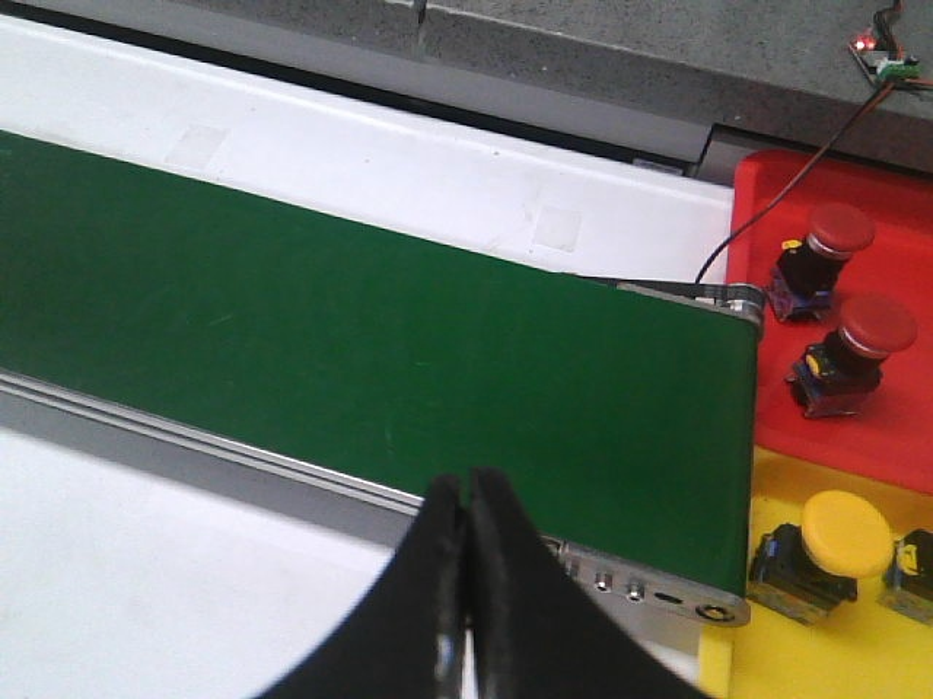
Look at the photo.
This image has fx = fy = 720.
In the image from the wrist camera, what shift lines the gripper up on the yellow button located at [847, 535]?
Answer:
right by 16.0 cm, down by 11.8 cm
Looking at this frame, how far are the fingertips from the red button located at [840, 226]?
Answer:
38.6 cm
What forward advance puts the fingertips level with the red tray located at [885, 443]?
Answer:
27.8 cm
The red tray: left or right of the hand?
Answer:
right
Find the distance between the yellow button located at [847, 535] and the camera.
Answer:
30.8 cm
